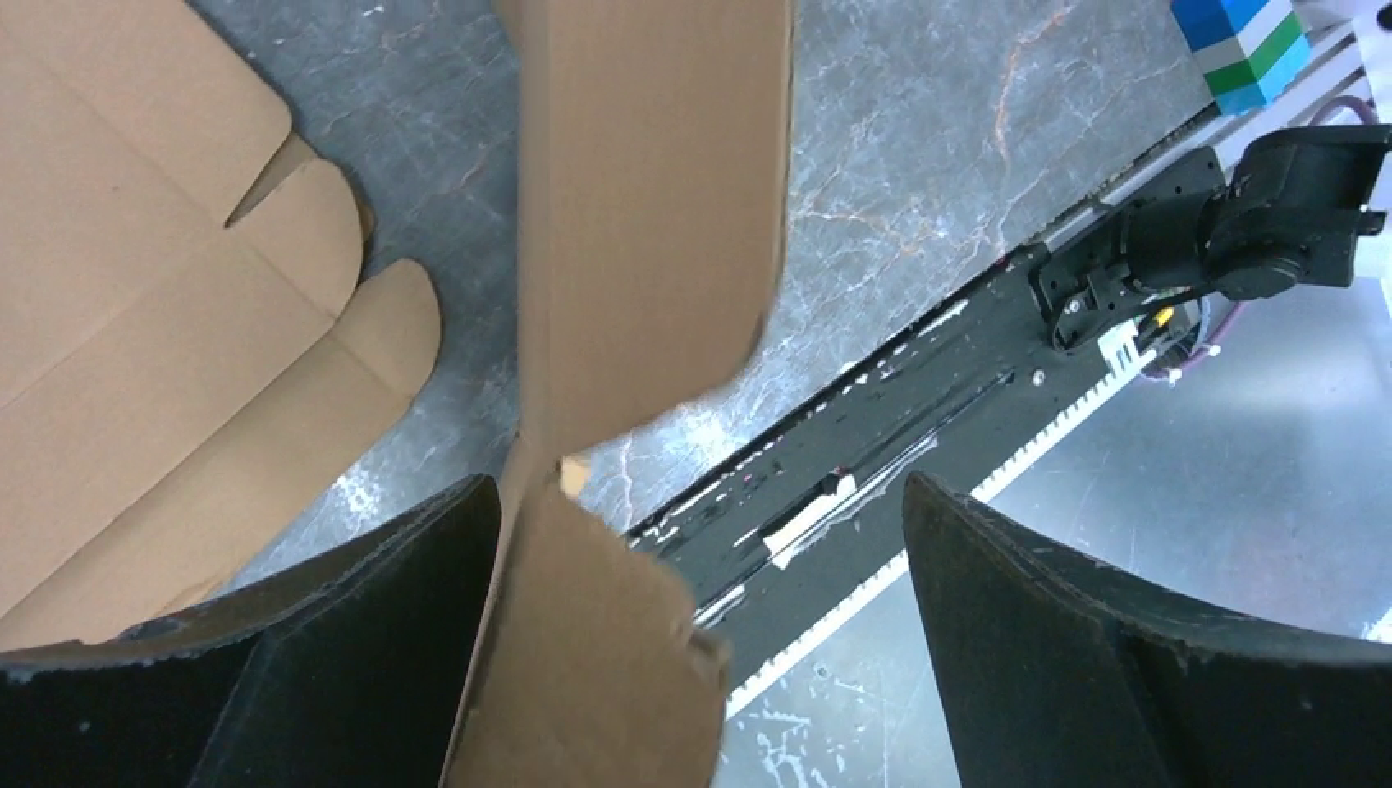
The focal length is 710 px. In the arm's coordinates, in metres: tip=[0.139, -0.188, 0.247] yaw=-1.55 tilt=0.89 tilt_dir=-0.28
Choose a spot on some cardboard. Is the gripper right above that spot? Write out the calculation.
Cardboard: at (181, 220)
Going straight down, the gripper lands at: (544, 412)
Error right in the image ≈ -0.155 m
Error up in the image ≈ 0.087 m
Image right, in the arm's axes = (cos(yaw), sin(yaw)) = (cos(-1.55), sin(-1.55)) = (0.021, -1.000)
Image up, in the arm's axes = (-sin(yaw), cos(yaw)) = (1.000, 0.021)
Move = error right × image right + error up × image up = -0.155 × (0.021, -1.000) + 0.087 × (1.000, 0.021) = (0.084, 0.157) m
Target = tip + move = (0.139, -0.188) + (0.084, 0.157) = (0.223, -0.031) m
Length of the move = √(0.084² + 0.157²) = 0.178 m
Lined up (within 0.02 m)? 0.178 ≥ 0.02, so no
